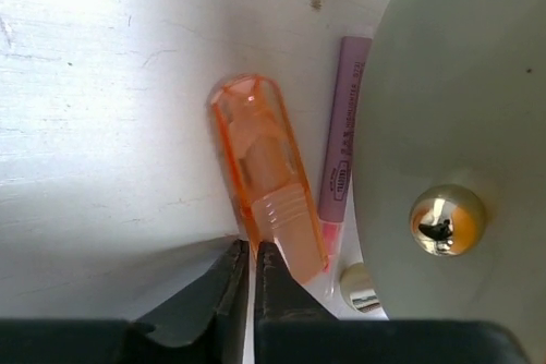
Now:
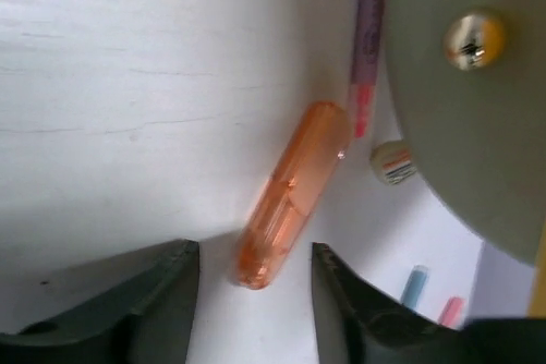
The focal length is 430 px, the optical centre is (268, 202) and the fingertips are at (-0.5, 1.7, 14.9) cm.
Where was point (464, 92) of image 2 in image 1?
[431, 266]
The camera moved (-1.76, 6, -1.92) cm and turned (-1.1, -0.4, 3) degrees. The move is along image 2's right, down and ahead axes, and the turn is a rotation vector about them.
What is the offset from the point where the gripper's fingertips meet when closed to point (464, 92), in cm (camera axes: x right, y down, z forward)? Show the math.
In image 1: (431, 266)
Lens distortion: small
Without the rotation = (431, 266) rotated by (1.1, 0.4, -3) degrees = (437, 249)
Shift in y = 249 - 92 = 157 px
Pixels from centre = 249 - 202 = 47 px
Depth = (focal length · move down - pixels from centre · move ahead) / shift = (430 · 6 - 47 · (-1.92)) / 157 = (2580 - (-90.24)) / 157 = 2670.24 / 157 = 17.0 cm
Right of the camera = (x - centre x) · depth / focal length = (464 - 268) · 17.0 / 430 = 7.7 cm
Down from the camera = (y - centre y) · depth / focal length = (92 - 202) · 17.0 / 430 = -4.3 cm
Offset = (right, down, depth) - fingertips = (7.7, -4.3, 17.0) - (-0.5, 1.7, 14.9) = (8.2, -6.0, 2.1) cm
Between the fingers? no
